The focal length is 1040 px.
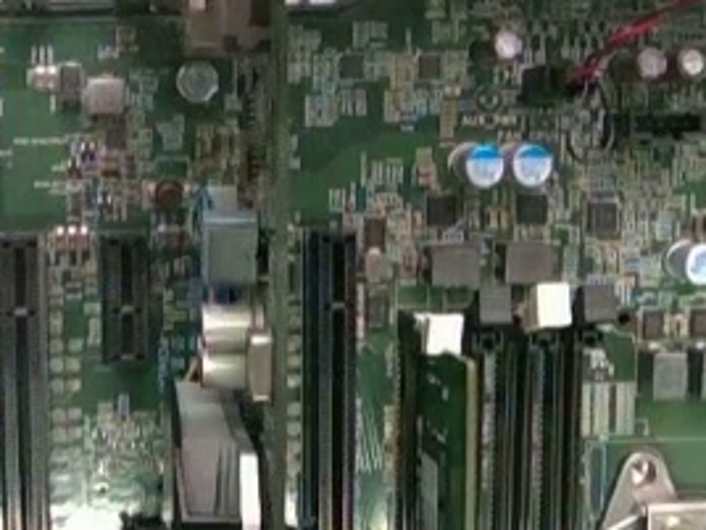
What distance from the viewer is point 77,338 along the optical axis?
203mm

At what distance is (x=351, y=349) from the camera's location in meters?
0.21

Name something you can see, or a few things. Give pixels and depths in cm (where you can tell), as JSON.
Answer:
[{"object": "green motherboard", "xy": [43, 251], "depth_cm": 20.0}, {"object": "gpu", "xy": [214, 486]}]

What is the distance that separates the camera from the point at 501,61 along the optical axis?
0.706 ft

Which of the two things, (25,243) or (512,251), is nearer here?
(25,243)

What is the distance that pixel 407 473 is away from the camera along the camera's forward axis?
21.9 cm

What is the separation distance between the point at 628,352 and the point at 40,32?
13.7 cm

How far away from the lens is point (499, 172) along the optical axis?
0.21 metres

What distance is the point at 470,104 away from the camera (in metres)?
0.21

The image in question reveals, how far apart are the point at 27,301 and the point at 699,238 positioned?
0.455 feet

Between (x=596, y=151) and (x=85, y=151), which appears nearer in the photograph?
(x=85, y=151)

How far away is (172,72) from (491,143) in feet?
0.22

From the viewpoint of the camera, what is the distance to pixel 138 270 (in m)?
0.20

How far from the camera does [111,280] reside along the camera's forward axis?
20.2cm

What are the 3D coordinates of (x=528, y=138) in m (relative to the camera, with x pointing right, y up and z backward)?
(0.035, 0.026, -0.218)

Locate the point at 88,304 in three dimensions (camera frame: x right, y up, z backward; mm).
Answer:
(-53, -8, -203)

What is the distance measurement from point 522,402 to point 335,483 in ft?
0.14
